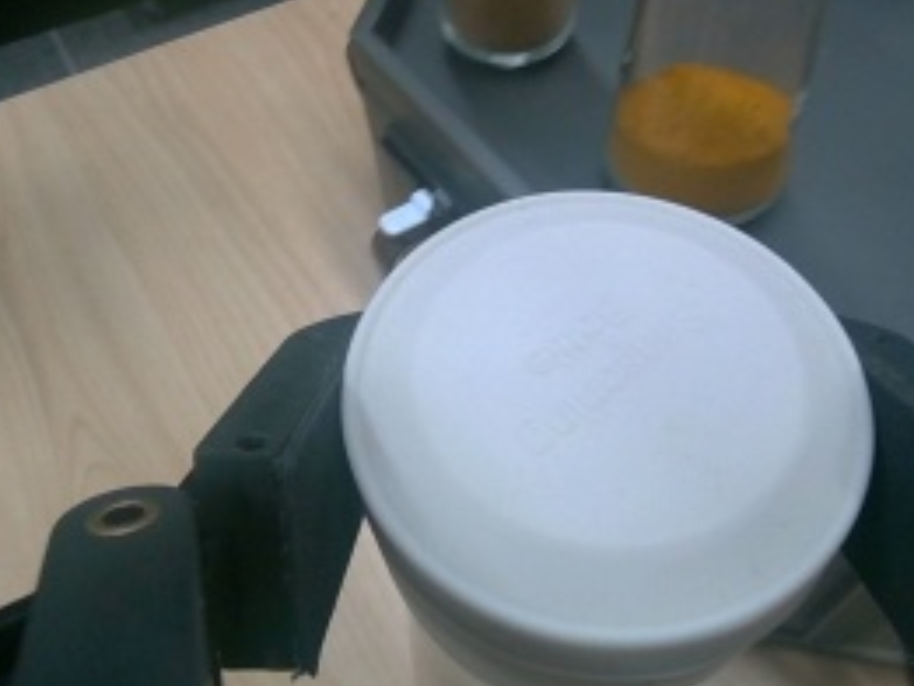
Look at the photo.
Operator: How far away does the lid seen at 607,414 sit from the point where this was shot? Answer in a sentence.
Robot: From the viewpoint of this photo, the lid seen at 607,414 is 8.7 cm away.
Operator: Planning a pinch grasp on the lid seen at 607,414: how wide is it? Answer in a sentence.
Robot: To grasp the lid seen at 607,414, the gripper must open about 5.8 cm.
